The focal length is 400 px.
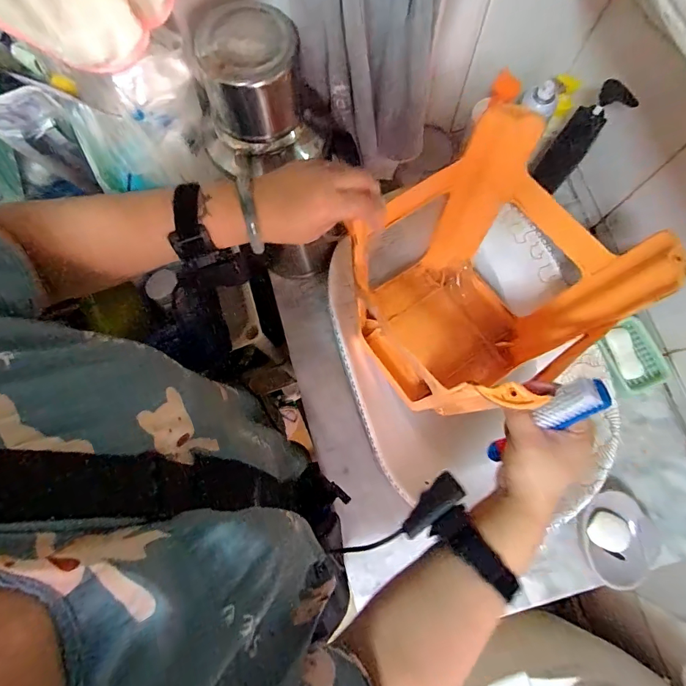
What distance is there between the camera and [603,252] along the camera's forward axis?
52.9cm

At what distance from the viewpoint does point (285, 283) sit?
2.401 feet

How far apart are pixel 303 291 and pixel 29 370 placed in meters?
0.514

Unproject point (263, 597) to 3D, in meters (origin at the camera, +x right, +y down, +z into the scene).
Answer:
(-0.054, 0.173, 0.275)

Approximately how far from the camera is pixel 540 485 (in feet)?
1.182

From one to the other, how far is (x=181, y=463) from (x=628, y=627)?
1174 millimetres

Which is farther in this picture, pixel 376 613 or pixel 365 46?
pixel 365 46

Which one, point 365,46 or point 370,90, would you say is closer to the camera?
point 365,46

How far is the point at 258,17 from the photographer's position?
1.285 ft

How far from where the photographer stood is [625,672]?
0.834 meters

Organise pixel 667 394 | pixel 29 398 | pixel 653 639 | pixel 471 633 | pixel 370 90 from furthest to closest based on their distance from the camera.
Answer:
pixel 653 639, pixel 667 394, pixel 370 90, pixel 471 633, pixel 29 398

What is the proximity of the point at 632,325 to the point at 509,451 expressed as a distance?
1.542 ft

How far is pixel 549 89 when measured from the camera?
1.957 ft

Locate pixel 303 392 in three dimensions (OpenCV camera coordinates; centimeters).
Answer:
(-7.0, 8.9, 72.2)

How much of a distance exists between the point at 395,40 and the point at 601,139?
441 millimetres

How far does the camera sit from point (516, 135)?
0.508m

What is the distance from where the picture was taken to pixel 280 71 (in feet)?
1.223

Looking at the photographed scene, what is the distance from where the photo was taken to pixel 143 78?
38.0 cm

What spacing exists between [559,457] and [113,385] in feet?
1.230

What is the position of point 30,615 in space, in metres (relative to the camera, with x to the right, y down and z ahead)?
(-0.139, 0.122, 0.180)

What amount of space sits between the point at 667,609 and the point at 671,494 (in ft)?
1.297

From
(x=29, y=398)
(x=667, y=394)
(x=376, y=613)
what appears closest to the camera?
(x=29, y=398)

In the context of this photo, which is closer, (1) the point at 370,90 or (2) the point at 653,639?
(1) the point at 370,90
